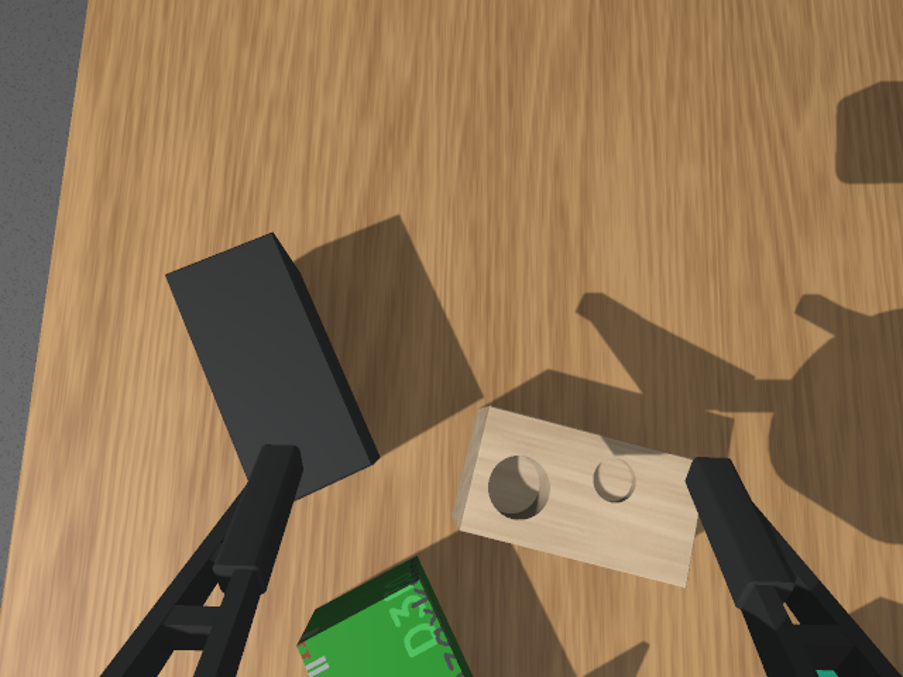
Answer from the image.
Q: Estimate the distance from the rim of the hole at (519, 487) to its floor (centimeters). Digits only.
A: 2
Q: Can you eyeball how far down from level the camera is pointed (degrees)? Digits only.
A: 80
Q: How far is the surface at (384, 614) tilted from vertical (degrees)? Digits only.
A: 90
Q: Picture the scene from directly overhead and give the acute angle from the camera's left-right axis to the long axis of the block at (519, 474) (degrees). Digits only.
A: 14
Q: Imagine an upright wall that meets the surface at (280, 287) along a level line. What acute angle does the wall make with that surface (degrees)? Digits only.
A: 90
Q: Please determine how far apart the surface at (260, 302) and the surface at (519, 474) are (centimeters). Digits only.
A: 13
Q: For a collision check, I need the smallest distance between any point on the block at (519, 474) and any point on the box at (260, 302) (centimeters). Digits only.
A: 4
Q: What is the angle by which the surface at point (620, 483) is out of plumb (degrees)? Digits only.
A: 90
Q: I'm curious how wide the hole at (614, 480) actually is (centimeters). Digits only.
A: 2
